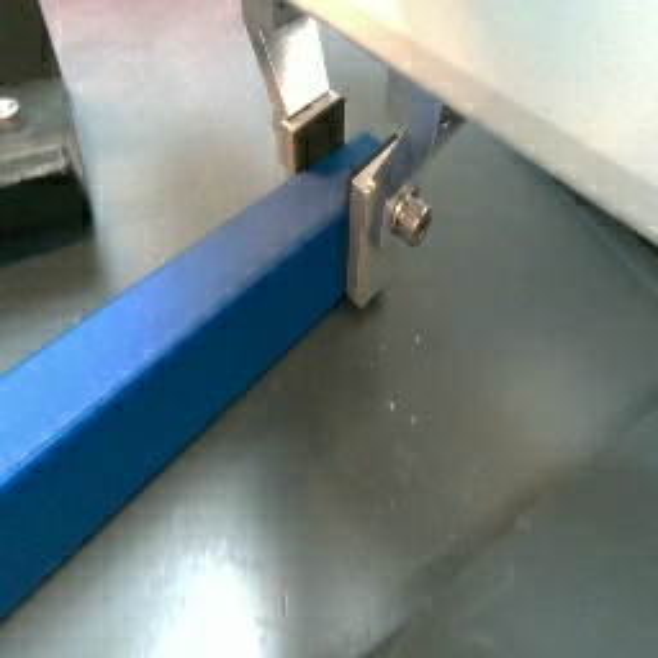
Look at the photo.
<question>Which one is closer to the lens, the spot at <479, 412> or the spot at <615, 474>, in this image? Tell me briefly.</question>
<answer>That would be the spot at <615, 474>.</answer>
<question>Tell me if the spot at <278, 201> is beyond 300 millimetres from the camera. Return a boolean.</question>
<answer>False</answer>
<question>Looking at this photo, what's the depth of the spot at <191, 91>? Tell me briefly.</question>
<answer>That's 206 millimetres.</answer>
